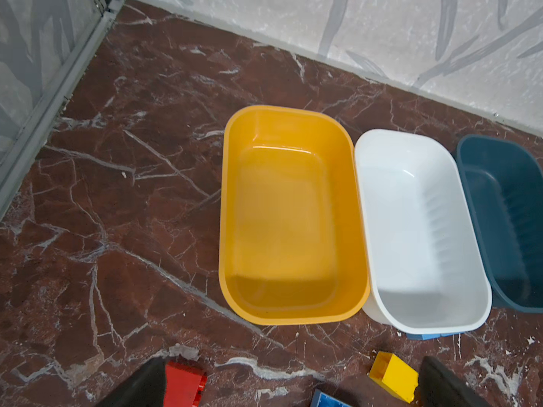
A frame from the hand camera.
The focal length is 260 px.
Compute the distance from the fingertips to the yellow tub at pixel (283,205). Use centimeters.
27.0

